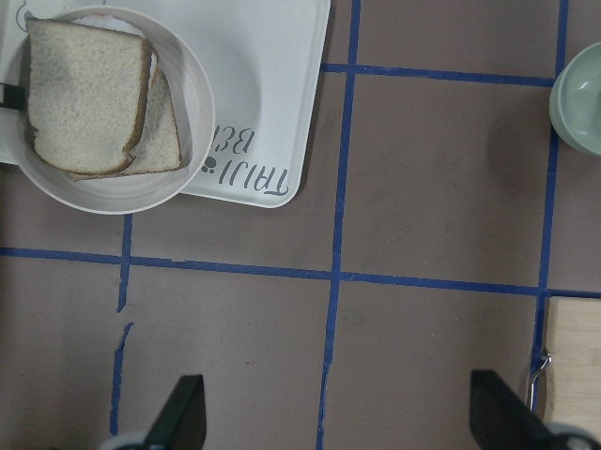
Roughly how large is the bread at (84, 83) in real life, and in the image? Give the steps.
Real span ≈ 13.6 cm
Edge pixels: (76, 173), (90, 27)
Span in the image = √((90 − 76)² + (173 − 27)²) = 147 px
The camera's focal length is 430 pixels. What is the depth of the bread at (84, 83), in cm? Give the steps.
Depth = focal length × real span / span in the image = 430 × 13.6 / 147 = 39.8 cm
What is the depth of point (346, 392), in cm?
50.6
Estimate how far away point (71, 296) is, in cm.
50.7
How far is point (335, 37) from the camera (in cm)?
49.9
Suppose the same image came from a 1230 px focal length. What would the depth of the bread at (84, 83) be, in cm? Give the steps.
Depth = focal length × real span / span in the image = 1230 × 13.6 / 147 = 113.8 cm
